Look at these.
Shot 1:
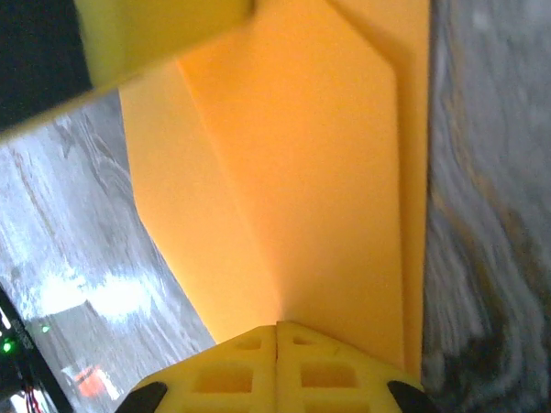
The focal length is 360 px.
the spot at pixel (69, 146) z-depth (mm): 158
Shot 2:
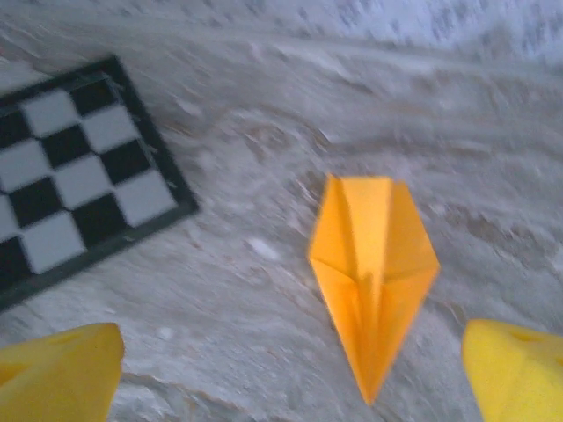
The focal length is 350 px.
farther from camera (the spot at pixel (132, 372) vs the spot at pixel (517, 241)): spot at pixel (517, 241)
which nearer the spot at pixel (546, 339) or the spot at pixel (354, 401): spot at pixel (546, 339)
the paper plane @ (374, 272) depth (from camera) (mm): 298
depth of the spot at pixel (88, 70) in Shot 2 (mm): 337
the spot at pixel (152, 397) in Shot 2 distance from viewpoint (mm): 283
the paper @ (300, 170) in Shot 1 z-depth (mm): 76
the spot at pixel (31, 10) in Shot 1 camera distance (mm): 45
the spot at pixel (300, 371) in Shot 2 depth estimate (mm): 299
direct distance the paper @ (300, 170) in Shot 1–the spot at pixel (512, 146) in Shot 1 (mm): 38
